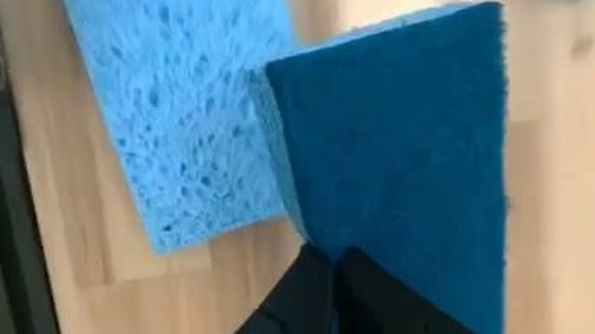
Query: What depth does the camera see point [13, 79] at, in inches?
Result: 8.4
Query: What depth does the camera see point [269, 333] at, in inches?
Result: 2.6
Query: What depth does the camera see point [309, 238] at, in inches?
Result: 4.0
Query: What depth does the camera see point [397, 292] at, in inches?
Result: 3.1
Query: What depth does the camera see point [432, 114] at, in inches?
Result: 4.1
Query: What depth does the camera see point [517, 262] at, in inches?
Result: 9.1
